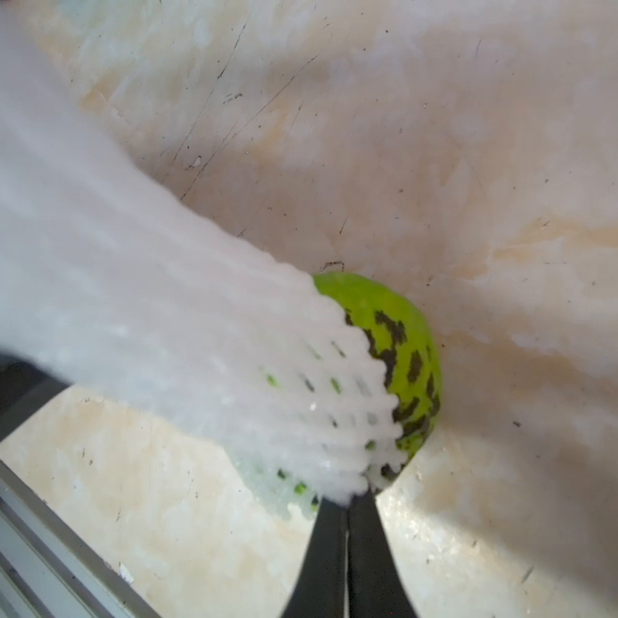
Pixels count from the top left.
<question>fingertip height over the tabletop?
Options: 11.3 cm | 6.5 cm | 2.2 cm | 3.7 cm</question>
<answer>6.5 cm</answer>
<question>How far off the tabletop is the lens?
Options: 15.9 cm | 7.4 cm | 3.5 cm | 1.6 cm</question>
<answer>15.9 cm</answer>
